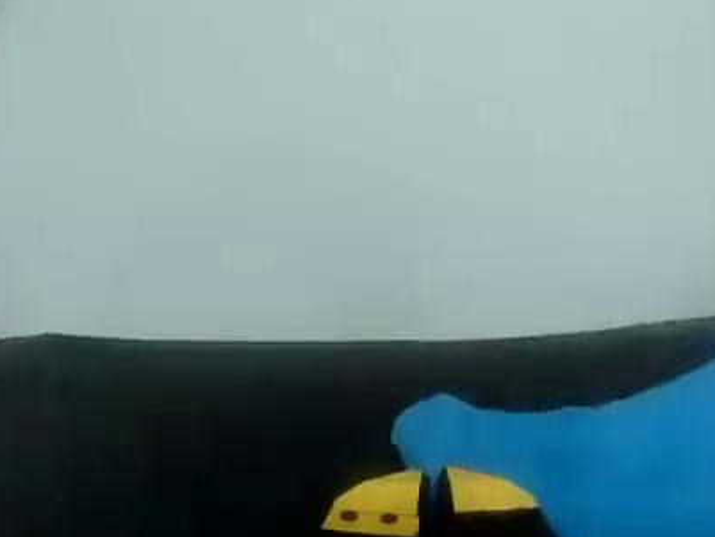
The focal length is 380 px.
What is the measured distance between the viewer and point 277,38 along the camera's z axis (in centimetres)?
23.3

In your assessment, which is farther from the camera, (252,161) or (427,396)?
(252,161)

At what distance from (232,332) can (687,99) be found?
43.4cm

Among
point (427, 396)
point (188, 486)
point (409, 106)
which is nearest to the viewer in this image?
point (188, 486)

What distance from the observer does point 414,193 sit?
0.252 meters

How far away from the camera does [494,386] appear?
19.2cm

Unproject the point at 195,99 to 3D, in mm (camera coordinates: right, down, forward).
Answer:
(-127, -128, 247)

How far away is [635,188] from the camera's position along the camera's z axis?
234 mm

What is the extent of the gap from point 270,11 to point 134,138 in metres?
0.142

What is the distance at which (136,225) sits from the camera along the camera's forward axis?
27.1 cm

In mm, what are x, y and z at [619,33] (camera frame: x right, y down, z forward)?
(196, -200, 205)

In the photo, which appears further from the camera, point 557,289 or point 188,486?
point 557,289

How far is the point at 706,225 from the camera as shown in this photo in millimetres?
232

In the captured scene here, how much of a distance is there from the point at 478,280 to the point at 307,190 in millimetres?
138

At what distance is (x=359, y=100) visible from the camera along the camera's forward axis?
0.241 meters

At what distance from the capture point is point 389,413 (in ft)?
0.580

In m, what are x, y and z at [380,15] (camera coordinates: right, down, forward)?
(0.008, -0.180, 0.225)

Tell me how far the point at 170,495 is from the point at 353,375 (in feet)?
0.418

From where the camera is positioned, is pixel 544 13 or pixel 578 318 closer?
pixel 544 13

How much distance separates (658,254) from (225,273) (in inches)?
13.91

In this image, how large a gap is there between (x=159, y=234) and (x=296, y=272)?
0.393 feet

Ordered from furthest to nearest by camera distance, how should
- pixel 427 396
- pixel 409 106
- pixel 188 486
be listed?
pixel 409 106 → pixel 427 396 → pixel 188 486

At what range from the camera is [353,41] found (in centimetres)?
23.1
